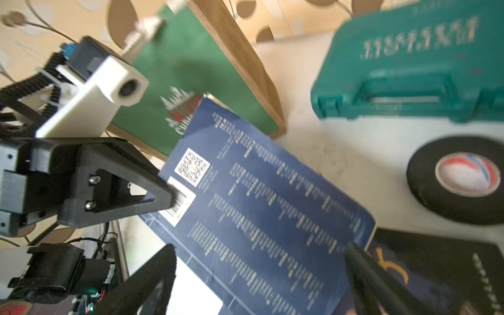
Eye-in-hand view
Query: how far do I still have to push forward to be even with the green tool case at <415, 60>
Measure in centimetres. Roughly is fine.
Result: About 19 cm along the axis.
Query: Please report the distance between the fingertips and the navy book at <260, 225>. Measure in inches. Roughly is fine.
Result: It's 2 in.
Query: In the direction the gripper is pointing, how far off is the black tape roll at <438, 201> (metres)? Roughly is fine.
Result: 0.08 m from the fingertips.
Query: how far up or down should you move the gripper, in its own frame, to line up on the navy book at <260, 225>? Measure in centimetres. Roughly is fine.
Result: Move the gripper 3 cm down.
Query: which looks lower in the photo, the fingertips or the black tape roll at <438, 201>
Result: The fingertips are lower in the photo.
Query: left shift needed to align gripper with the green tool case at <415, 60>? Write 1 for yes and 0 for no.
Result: 0
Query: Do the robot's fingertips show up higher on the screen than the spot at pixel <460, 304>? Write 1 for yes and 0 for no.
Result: 1.
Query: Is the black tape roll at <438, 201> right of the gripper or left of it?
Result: Right, I think.
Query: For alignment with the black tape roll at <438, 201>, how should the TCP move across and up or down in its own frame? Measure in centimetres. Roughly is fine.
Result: It's 19 cm right and 3 cm down.
